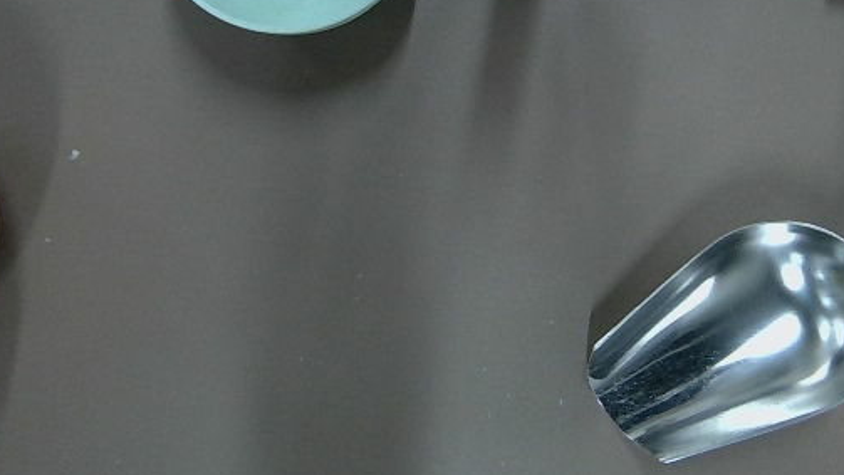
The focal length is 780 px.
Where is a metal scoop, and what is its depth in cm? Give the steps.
Position in the image: (745, 341)
Edges: (775, 223), (838, 405)
Apparent size = sqrt((838 - 775)^2 + (405 - 223)^2) = 193 px
Real size ≈ 9.2 cm
Depth = focal length * real size / apparent size = 780 * 9.2 / 193 = 37.2 cm
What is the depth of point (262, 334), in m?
0.415
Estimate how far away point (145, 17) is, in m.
0.426
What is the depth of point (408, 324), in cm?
41.4
